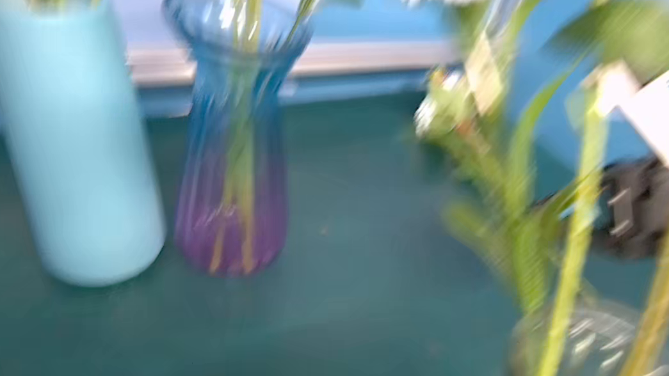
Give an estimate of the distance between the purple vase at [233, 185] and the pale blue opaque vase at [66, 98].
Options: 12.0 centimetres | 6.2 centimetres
12.0 centimetres
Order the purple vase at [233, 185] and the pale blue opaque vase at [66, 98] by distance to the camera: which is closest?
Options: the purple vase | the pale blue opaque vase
the pale blue opaque vase
